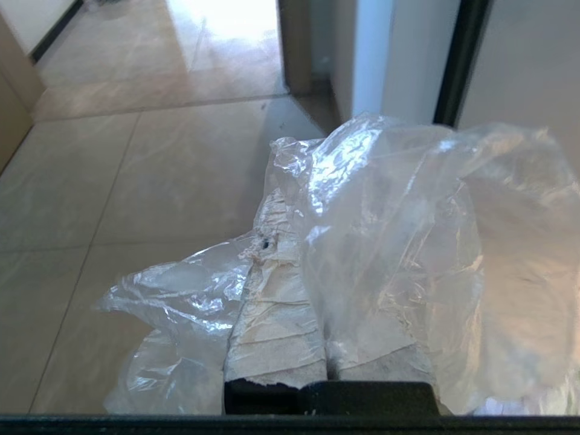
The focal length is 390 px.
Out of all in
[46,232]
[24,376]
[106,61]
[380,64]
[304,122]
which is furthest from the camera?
[106,61]

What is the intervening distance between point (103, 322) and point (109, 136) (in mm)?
726

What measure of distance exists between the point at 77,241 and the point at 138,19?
58.24 inches

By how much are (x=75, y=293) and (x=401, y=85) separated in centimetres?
84.0

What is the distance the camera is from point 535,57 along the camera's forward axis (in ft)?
1.907

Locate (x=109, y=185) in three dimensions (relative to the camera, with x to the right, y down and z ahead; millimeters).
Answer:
(-541, -95, 1144)

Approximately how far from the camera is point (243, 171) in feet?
3.749

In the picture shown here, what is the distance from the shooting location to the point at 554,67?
59.5cm

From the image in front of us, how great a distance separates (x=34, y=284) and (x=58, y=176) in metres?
0.408

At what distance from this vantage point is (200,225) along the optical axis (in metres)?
1.016

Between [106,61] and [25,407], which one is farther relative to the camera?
[106,61]

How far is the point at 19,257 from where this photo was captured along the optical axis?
0.985 meters

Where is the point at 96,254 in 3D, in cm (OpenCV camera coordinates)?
(-49.6, 9.5, 97.5)

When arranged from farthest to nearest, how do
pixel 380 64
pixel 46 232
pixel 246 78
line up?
pixel 246 78 → pixel 46 232 → pixel 380 64

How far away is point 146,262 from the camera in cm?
94.6

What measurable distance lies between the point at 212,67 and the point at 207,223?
837mm

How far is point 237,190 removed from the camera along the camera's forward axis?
1.094 meters

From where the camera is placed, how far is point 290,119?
129.6 centimetres

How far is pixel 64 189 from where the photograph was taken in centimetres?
115.1

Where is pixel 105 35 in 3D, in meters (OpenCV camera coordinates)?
(-0.917, -0.901, 1.889)

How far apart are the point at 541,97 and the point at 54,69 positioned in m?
1.858

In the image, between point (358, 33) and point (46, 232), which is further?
point (46, 232)

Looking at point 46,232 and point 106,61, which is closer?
point 46,232
